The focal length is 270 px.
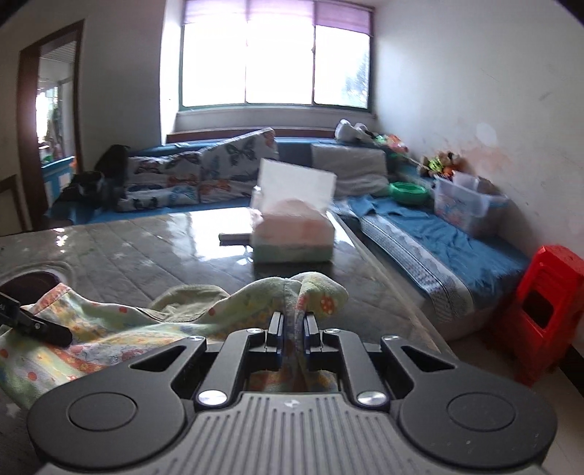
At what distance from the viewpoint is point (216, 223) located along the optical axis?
531 millimetres

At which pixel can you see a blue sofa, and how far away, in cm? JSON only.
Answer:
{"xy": [420, 227], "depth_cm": 134.6}

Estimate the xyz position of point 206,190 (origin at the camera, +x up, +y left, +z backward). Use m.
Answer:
(0.430, 0.584, -1.753)

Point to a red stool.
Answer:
(544,307)

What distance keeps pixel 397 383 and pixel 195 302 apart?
0.793ft

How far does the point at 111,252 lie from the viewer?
0.411 meters

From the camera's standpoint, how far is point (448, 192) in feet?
4.497

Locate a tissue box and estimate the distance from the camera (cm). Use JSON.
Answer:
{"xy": [292, 234], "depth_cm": 37.4}

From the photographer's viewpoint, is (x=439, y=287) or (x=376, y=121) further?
(x=376, y=121)

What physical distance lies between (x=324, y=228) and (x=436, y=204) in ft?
4.723

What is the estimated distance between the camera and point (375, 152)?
1.943 m

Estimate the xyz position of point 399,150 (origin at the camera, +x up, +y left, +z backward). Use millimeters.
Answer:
(868, -903, -2041)

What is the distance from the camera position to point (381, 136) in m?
2.175

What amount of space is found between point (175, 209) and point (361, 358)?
170.7 centimetres

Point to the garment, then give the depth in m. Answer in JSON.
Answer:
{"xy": [110, 336], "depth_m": 0.189}

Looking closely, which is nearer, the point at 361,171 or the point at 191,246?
the point at 191,246

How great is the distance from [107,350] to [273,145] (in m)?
1.861

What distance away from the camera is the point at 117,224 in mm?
524

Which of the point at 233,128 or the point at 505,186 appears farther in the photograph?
the point at 233,128

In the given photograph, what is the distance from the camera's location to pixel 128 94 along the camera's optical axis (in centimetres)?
158.5

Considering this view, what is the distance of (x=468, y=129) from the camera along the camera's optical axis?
4.563 ft
